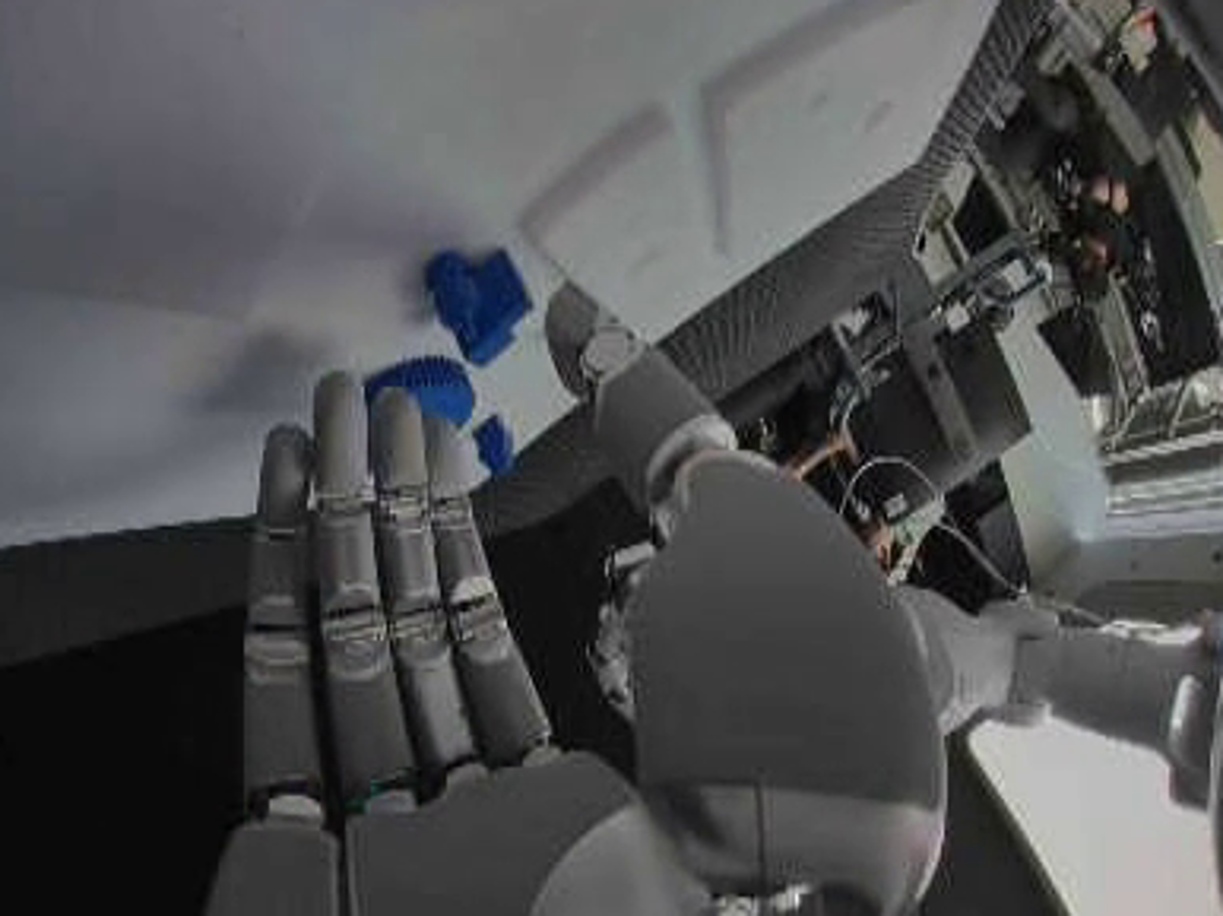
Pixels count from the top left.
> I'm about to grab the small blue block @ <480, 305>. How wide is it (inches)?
About 1.0 inches
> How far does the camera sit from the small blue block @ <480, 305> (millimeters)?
About 123 millimeters
